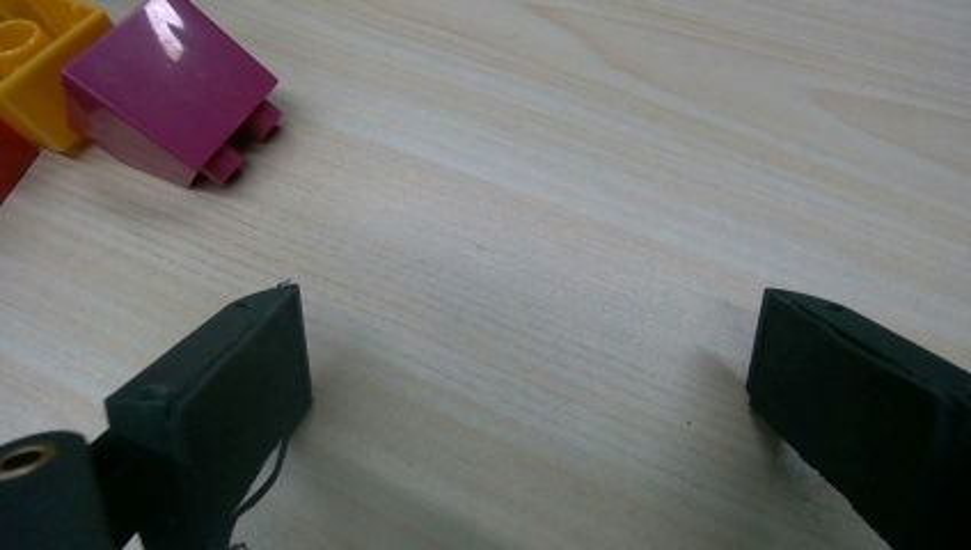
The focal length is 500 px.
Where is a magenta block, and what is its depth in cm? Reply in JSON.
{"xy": [166, 85], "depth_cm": 10.7}
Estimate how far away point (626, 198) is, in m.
0.124
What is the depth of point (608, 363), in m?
0.105
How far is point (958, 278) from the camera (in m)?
0.114
